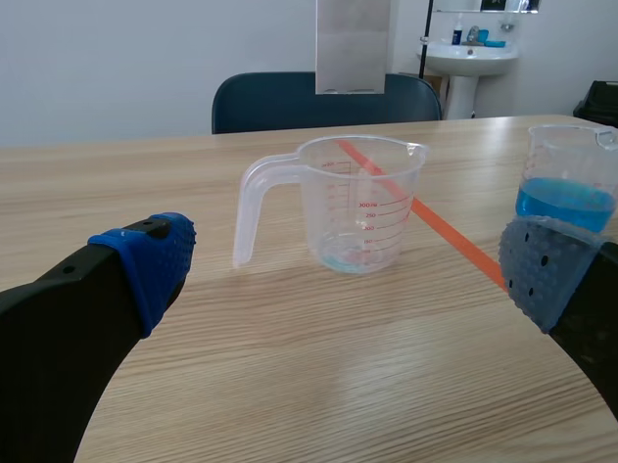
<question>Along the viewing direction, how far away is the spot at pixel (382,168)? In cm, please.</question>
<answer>31.6</answer>
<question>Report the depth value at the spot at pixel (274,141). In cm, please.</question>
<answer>60.1</answer>
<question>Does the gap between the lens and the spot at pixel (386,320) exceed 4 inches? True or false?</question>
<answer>true</answer>
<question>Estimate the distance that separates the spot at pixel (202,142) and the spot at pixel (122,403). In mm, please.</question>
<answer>464</answer>
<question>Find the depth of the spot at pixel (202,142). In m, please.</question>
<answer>0.596</answer>
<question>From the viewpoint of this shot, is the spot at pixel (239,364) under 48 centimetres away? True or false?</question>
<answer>true</answer>
